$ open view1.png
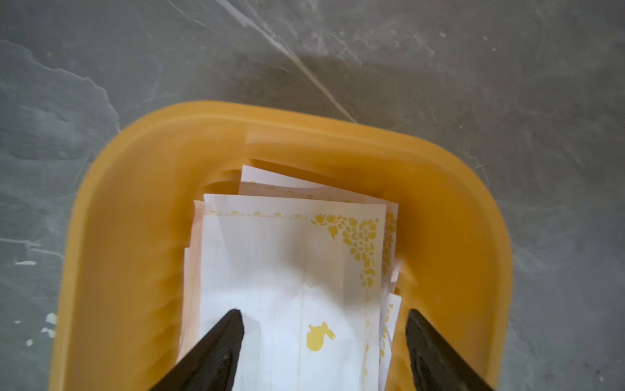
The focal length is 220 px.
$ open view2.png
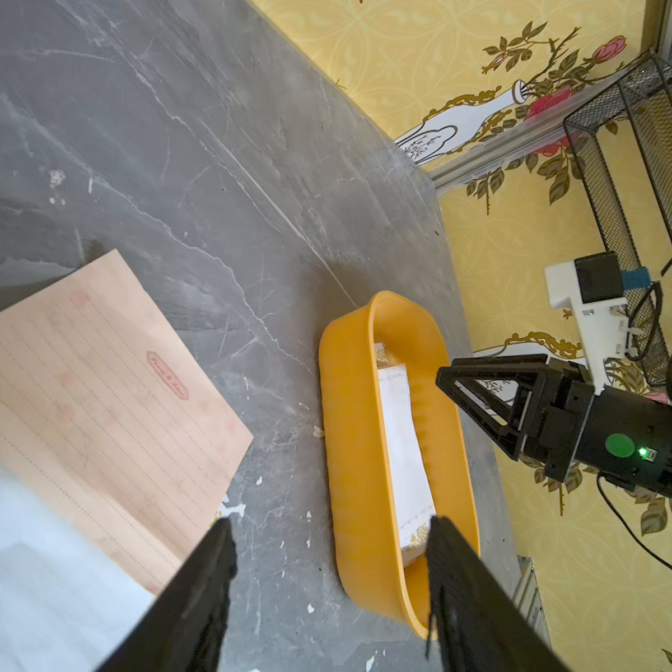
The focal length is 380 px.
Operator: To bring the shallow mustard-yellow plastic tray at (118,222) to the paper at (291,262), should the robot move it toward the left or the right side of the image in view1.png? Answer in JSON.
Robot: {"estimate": "right"}
